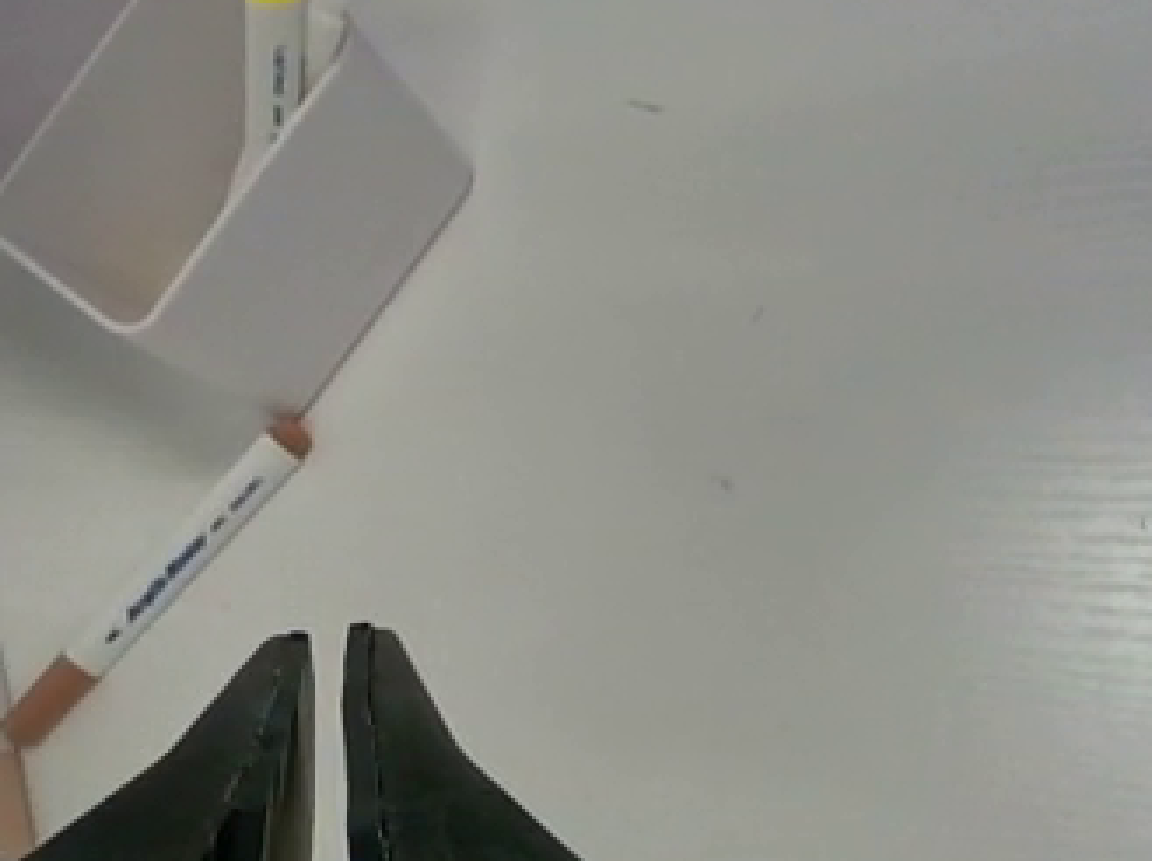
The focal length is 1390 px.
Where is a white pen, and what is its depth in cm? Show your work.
Position in the image: (281, 446)
Endpoints: (11, 742), (303, 426)
Size in pixels = √((303 − 11)² + (742 − 426)²) = 430 px
Real size ≈ 12.4 cm
Distance = focal length × real size / size in pixels = 1390 × 12.4 / 430 = 40.1 cm
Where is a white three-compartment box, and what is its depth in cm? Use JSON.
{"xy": [26, 26], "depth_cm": 37.0}
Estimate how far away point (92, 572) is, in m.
0.408
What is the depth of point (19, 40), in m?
0.370
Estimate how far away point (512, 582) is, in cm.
34.0
